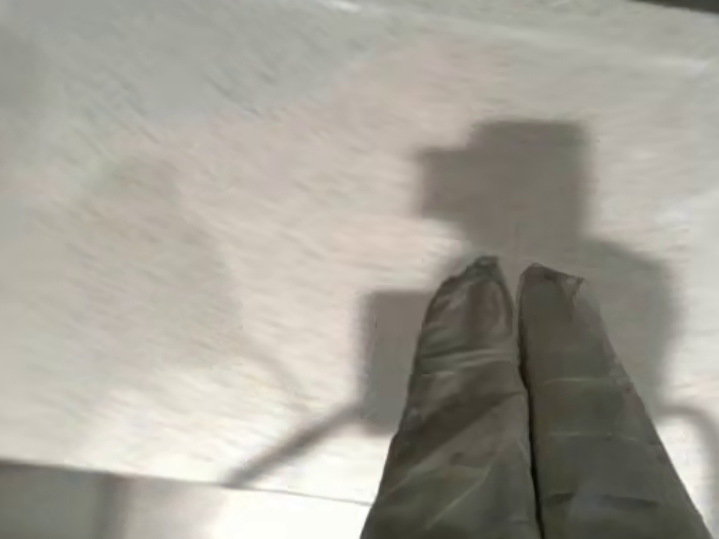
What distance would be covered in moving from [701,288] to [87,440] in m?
0.266

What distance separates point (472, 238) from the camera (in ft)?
1.281

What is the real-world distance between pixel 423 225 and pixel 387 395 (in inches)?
2.94

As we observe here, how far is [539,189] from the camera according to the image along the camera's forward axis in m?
0.395

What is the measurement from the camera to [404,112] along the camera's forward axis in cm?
39.9

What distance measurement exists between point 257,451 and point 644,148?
0.695 feet

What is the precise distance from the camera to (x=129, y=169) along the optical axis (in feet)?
1.281

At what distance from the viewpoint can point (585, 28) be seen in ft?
1.332

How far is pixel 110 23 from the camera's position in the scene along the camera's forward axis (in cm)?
40.2

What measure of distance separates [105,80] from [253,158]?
0.229 feet

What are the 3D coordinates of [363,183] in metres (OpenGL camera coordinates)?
(0.003, 0.035, -0.393)

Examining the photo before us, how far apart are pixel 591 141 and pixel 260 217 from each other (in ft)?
0.483

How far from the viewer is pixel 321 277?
38.5 centimetres

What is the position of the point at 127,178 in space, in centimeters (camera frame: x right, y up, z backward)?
(-9.5, 3.7, -39.0)

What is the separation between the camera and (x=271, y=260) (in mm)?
386

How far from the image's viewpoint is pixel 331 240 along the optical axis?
1.274 feet

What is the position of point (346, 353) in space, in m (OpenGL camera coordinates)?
(-0.005, -0.036, -0.378)

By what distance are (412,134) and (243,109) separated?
0.072 metres
